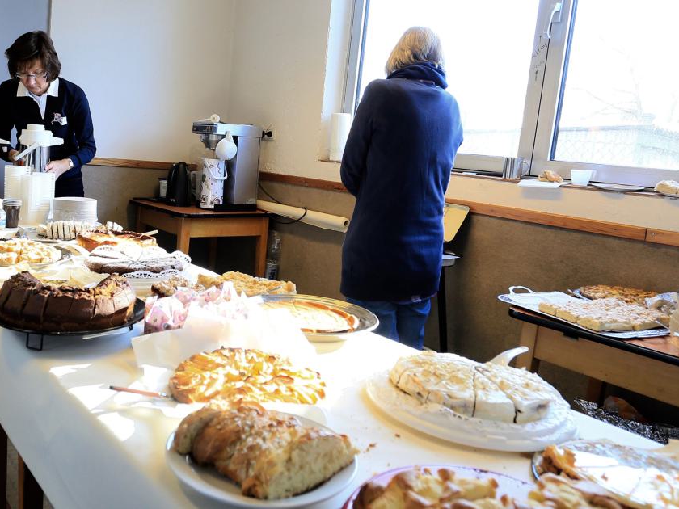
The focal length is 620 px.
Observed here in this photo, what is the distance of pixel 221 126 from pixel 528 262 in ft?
6.01

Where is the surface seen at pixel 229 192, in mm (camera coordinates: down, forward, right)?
(-366, 3609, -659)

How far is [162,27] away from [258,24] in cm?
60

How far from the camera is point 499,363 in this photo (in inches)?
42.2

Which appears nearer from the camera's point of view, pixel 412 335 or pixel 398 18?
pixel 412 335

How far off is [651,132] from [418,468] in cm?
220

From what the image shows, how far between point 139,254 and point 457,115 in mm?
1265

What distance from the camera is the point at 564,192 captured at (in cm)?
249

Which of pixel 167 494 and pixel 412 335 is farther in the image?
pixel 412 335

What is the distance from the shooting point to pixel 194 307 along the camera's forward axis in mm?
1067

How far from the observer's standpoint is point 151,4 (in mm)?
3661

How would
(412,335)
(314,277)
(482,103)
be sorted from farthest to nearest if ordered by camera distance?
1. (314,277)
2. (482,103)
3. (412,335)

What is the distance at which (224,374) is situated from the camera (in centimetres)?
92

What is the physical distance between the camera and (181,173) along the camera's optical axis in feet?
11.8

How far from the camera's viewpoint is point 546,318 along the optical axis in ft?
6.09

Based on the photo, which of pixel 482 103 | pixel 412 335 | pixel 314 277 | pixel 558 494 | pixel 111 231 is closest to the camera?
pixel 558 494

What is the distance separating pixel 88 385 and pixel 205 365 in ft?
0.60

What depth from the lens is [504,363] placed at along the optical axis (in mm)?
1069

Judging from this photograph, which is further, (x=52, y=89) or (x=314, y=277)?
(x=314, y=277)

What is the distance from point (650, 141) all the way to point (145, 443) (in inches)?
90.5

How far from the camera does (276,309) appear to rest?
126 cm

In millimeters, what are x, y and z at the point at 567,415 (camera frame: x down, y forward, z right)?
(226, 919, 314)

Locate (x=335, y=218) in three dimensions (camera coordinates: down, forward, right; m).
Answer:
(-0.19, 3.28, -0.03)
